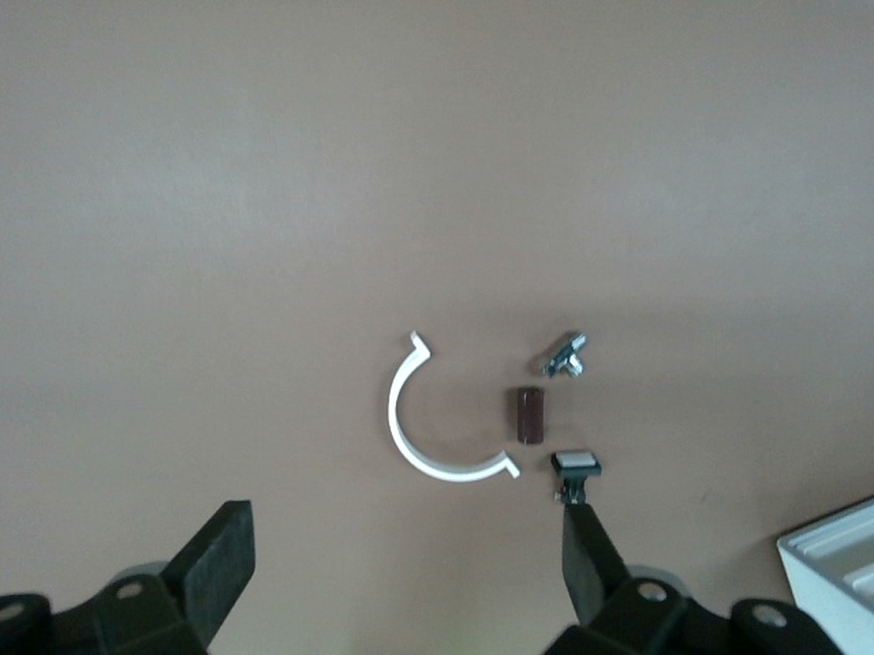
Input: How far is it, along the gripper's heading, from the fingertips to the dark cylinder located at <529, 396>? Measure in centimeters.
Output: I'd say 41.6 centimeters.
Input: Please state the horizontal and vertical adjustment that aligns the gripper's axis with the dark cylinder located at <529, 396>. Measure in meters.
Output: You'd move 0.106 meters to the right and 0.044 meters down.
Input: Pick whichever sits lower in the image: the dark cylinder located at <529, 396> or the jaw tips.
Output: The jaw tips are lower in the image.
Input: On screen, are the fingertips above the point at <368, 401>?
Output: No.
